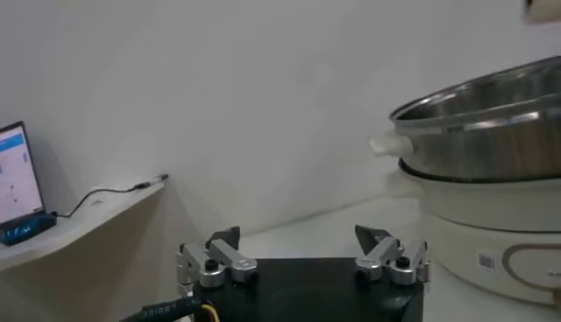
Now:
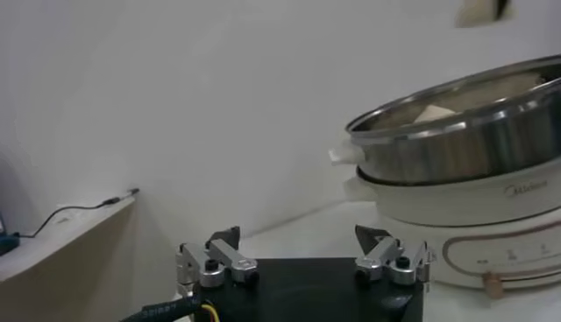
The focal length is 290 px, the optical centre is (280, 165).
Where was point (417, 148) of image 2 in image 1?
[475, 140]
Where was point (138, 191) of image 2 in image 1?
[167, 177]
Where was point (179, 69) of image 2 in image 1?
[211, 54]
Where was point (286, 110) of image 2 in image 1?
[319, 98]
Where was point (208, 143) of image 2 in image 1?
[237, 130]
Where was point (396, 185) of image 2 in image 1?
[449, 182]
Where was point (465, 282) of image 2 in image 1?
[528, 296]
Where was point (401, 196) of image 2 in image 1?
[454, 194]
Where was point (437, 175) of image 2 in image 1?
[502, 171]
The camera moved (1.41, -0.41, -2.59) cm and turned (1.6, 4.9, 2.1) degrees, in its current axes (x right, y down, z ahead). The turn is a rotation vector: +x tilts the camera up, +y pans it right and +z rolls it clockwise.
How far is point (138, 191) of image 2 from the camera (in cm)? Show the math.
Match in image 1: (167, 177)
Lens distortion: small
Corrected for the turn = (167, 177) rotated by (-1.6, -4.9, -2.1) degrees = (138, 191)
Shift in x = 138 - 138 = 0 px, too small to triangulate
Depth ≈ 74.3 cm
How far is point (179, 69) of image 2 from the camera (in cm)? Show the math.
Match in image 1: (211, 54)
Lens distortion: small
Corrected for the turn = (211, 54) rotated by (-1.6, -4.9, -2.1) degrees = (181, 64)
Shift in y = 64 - 69 = -5 px, too small to triangulate
Depth ≈ 67.8 cm
